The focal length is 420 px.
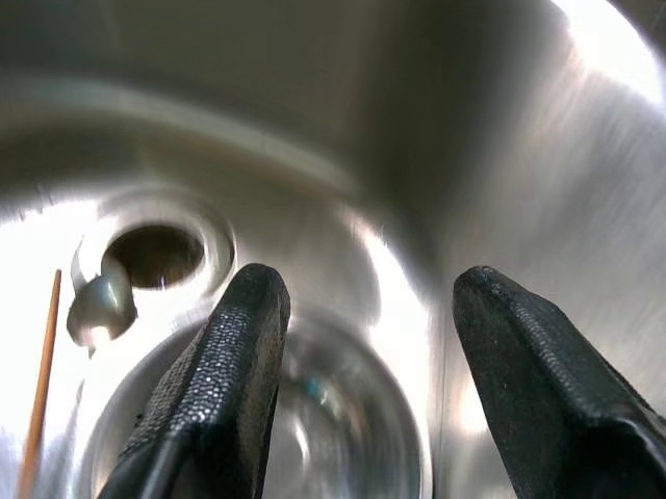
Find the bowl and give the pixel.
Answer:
(311, 415)

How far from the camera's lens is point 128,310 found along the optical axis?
25.8cm

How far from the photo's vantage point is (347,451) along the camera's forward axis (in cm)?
23.0

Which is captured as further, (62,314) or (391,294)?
(391,294)

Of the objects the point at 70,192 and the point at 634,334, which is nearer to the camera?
the point at 634,334

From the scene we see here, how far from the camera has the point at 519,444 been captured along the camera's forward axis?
71 millimetres

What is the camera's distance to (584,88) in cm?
17.8

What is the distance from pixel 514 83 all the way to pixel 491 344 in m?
0.168

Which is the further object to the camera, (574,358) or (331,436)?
(331,436)

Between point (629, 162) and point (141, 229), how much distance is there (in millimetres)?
281

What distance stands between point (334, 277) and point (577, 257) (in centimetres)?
16.6

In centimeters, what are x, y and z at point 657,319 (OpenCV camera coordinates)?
(10.1, 2.3, 13.1)

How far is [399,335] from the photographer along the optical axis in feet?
0.885

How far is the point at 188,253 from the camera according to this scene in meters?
0.295

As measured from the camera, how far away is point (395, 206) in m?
0.303

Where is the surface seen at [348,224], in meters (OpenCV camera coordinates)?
(0.011, -0.016, 0.320)

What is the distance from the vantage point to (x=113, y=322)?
25.1 cm

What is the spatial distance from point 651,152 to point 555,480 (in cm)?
13.8
